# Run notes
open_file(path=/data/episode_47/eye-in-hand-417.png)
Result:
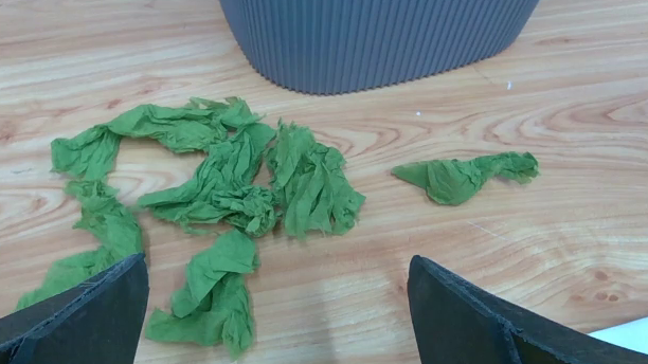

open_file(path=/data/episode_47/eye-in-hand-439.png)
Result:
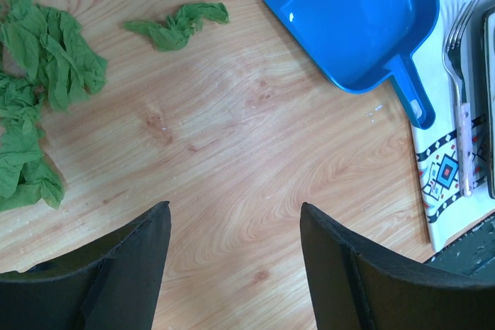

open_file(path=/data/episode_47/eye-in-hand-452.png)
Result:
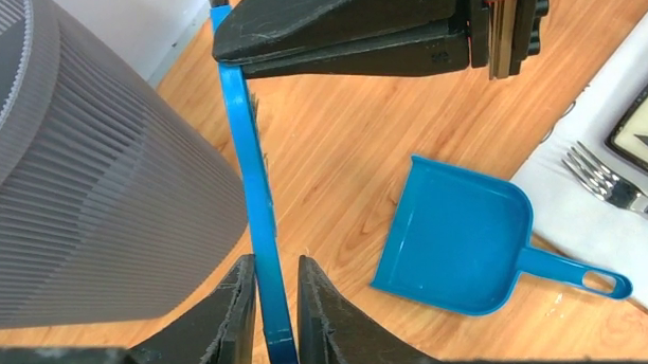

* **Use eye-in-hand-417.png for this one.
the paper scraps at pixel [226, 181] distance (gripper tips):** 99 mm
